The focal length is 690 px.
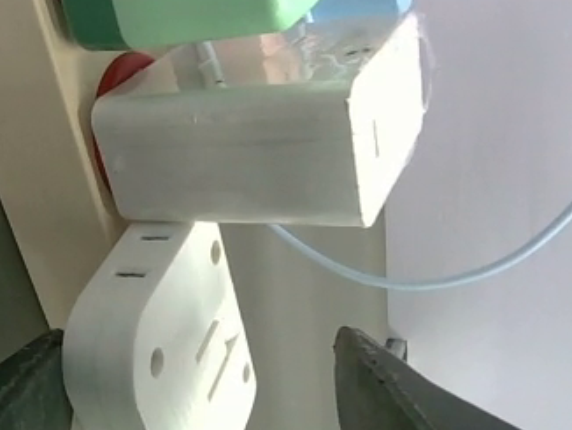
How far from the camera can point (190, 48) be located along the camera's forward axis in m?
0.15

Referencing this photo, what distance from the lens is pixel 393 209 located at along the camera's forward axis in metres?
0.61

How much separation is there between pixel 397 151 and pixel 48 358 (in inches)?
3.21

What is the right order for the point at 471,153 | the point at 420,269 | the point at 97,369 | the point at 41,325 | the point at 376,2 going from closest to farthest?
the point at 97,369 → the point at 41,325 → the point at 376,2 → the point at 471,153 → the point at 420,269

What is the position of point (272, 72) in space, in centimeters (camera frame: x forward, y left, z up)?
(13.0, 0.3, 2.6)

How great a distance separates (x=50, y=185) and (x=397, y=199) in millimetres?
483

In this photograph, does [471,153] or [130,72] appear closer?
[130,72]

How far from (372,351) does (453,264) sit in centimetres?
50.5

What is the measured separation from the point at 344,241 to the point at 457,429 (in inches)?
14.34

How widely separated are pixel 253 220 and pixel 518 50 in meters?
0.46

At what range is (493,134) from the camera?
567 mm

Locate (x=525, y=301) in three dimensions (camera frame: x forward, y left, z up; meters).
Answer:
(0.612, -0.203, -0.074)

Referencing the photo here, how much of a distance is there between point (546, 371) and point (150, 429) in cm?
57.1

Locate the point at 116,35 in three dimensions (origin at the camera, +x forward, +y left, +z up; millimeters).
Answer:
(126, 31, 33)

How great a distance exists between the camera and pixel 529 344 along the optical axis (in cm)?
62.6

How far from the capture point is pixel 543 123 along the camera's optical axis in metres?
0.56

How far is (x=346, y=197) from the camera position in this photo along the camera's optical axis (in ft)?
0.42

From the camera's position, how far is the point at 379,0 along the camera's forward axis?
23.3 centimetres

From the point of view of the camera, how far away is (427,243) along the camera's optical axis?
61.6 cm

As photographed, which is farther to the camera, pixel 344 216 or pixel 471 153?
pixel 471 153

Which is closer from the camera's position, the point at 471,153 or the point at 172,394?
the point at 172,394

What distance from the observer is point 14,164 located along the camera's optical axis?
14.8 cm

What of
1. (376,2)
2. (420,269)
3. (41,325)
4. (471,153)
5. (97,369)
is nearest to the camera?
(97,369)
